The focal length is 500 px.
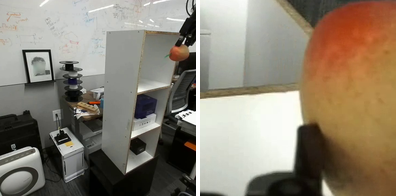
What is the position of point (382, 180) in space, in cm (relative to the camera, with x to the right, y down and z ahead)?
(2.5, 2.5, 14.6)

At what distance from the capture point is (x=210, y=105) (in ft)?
1.143

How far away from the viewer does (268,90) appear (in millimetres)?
364

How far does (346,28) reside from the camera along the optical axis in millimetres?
163

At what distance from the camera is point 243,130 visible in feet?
1.218

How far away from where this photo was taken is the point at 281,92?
0.365 meters

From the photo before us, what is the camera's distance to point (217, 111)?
35.4 cm

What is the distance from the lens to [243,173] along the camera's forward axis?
0.398 m

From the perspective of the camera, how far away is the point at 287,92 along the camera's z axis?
36.8cm

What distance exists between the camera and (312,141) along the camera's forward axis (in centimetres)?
15.1
